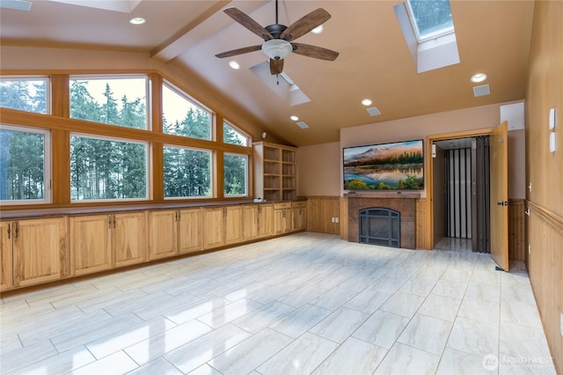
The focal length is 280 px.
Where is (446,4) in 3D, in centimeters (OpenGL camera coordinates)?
(221, 244, -373)

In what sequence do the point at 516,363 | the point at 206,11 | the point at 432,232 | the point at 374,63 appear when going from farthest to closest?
the point at 432,232
the point at 374,63
the point at 206,11
the point at 516,363

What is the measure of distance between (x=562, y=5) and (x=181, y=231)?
5020mm

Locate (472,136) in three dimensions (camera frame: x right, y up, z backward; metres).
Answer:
(3.45, 0.91, -5.03)

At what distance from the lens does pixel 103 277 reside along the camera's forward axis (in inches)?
153

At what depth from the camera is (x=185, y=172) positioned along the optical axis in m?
5.64

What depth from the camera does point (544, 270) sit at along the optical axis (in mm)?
2316

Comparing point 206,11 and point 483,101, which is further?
point 483,101

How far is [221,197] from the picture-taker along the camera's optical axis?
6.21 meters

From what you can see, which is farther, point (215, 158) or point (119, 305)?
point (215, 158)

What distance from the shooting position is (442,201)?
6.50m

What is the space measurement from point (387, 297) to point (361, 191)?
345 centimetres

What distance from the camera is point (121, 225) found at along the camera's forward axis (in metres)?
4.11

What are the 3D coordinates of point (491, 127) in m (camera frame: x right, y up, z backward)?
(3.61, 1.04, -4.80)

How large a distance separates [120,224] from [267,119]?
4.11 metres

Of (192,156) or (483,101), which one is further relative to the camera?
(192,156)

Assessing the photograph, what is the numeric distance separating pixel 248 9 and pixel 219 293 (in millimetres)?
3620

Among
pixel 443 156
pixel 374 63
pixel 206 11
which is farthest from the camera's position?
pixel 443 156

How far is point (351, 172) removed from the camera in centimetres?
633

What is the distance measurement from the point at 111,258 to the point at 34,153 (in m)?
1.79

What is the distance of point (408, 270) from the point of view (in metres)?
4.02

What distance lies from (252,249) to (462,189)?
16.8 feet

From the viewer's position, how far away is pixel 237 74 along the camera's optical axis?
538 cm
